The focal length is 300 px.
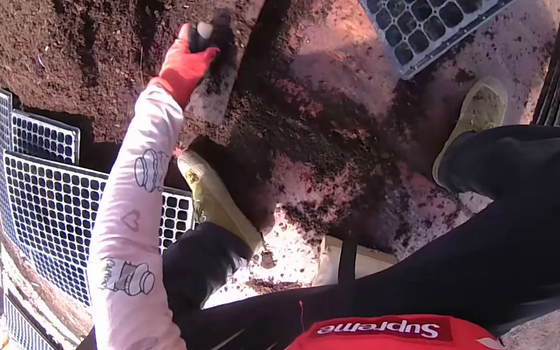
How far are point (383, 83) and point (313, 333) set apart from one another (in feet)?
1.481

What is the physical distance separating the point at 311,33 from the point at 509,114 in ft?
1.447

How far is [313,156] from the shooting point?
21.93 inches

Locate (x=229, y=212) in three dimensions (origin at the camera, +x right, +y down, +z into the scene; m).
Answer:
(-0.094, 0.068, 0.550)

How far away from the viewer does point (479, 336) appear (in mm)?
176

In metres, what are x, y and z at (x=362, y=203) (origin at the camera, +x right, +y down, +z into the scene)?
(0.166, 0.056, 0.581)

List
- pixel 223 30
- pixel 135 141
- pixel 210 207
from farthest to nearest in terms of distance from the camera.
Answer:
pixel 210 207 > pixel 223 30 > pixel 135 141

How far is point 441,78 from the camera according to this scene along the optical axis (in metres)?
0.491

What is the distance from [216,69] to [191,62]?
91 millimetres

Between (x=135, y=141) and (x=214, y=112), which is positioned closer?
(x=135, y=141)

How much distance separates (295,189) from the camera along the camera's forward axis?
1.951ft

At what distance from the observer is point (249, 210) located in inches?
24.35

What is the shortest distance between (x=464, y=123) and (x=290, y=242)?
0.427 metres

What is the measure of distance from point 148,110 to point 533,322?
1.109 m

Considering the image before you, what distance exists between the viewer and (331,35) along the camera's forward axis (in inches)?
19.99

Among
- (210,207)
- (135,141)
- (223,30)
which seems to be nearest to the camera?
(135,141)

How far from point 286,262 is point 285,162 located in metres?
0.221

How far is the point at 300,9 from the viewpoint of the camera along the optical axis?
498mm

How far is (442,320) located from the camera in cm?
19.9

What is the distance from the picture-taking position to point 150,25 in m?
0.496

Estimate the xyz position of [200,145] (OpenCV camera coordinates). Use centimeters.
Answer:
(-16.1, -5.9, 58.3)

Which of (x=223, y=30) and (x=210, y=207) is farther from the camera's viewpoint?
(x=210, y=207)
